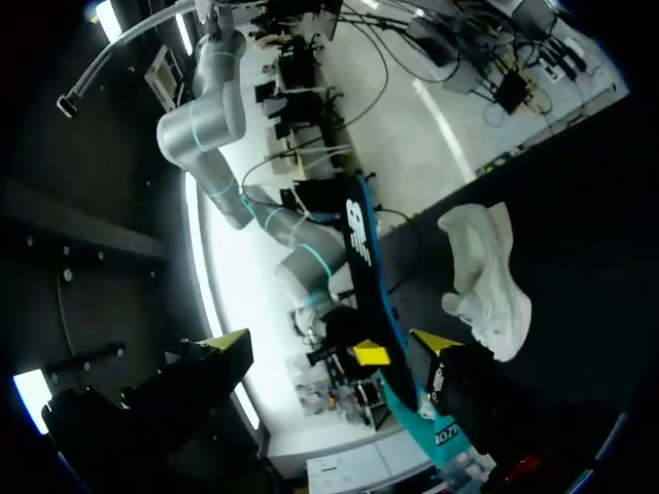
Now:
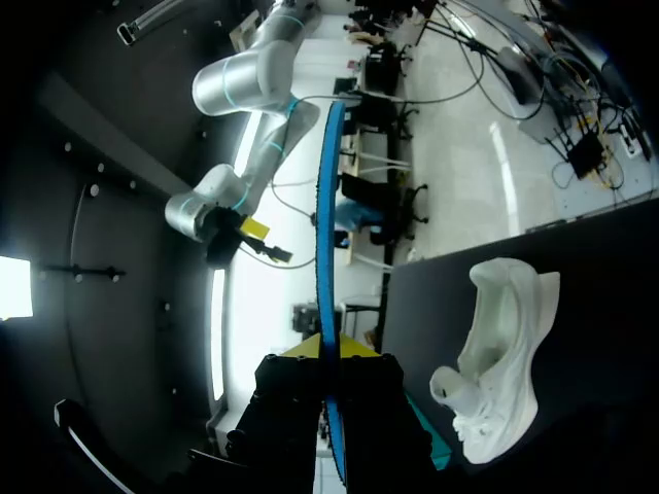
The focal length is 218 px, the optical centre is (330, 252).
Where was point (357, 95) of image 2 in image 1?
[281, 97]
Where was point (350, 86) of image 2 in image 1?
[271, 91]
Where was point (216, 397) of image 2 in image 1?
[255, 427]
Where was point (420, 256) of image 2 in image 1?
[388, 225]
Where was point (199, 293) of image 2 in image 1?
[198, 336]
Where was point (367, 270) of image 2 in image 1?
hidden
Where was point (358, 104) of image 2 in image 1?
[285, 105]
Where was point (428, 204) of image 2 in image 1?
[380, 176]
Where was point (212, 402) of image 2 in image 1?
[254, 433]
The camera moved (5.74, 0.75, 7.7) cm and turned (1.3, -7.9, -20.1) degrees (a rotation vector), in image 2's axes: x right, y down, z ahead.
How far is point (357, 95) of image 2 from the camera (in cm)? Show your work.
Same point in image 1: (281, 97)
Lens distortion: too large to triangulate
Depth ≈ 214.1 cm
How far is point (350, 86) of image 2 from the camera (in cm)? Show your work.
Same point in image 1: (271, 91)
Lens distortion: too large to triangulate
Depth ≈ 326.8 cm
